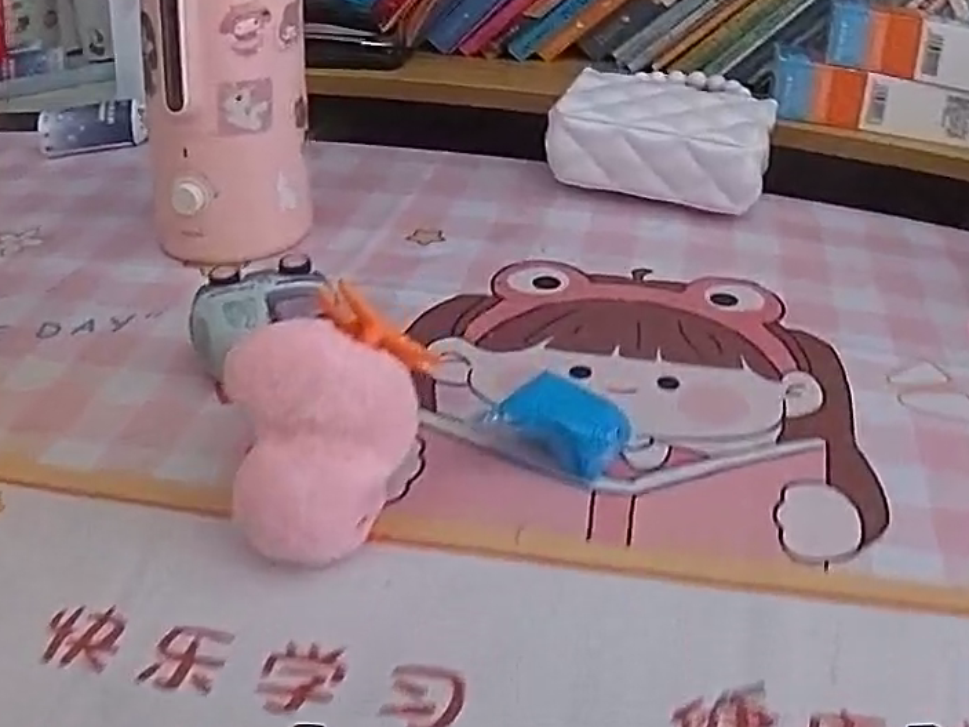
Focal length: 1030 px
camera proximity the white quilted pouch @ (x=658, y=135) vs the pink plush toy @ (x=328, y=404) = pink plush toy
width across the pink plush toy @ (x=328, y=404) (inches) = 2.1
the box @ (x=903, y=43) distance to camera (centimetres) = 57.9
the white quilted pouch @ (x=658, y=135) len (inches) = 4.8
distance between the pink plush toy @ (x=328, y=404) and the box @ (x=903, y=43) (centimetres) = 46.1
